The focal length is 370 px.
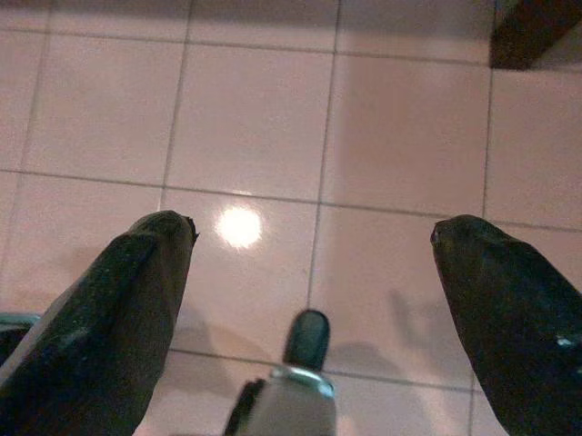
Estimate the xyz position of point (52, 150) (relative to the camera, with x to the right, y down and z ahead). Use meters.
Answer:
(-0.462, -0.120, 0.708)

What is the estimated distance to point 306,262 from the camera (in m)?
0.642

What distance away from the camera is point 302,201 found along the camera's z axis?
25.73 inches

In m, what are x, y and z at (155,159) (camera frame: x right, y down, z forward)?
(-0.252, -0.099, 0.685)

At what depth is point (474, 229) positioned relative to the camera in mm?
85

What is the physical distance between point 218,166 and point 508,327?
637mm

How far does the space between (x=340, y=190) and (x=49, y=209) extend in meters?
0.547

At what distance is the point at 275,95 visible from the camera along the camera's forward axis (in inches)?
26.62

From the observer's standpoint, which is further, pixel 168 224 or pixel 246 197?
pixel 246 197

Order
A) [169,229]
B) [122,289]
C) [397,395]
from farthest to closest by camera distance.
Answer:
[397,395]
[169,229]
[122,289]

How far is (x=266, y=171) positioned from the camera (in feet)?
2.179

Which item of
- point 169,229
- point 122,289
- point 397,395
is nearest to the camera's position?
point 122,289

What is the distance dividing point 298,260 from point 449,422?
357 millimetres

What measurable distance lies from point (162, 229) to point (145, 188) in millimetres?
648

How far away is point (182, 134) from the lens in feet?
2.249

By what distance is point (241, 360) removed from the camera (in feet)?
2.060

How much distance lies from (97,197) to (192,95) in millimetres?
261

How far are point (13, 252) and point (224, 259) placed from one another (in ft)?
1.329

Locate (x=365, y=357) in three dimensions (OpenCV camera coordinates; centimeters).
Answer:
(12.3, 24.3, 61.3)

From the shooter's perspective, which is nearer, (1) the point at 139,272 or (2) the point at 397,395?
(1) the point at 139,272

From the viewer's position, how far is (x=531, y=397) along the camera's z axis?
0.064 m

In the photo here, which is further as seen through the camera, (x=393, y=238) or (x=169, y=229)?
(x=393, y=238)

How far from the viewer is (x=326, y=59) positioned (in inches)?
26.60
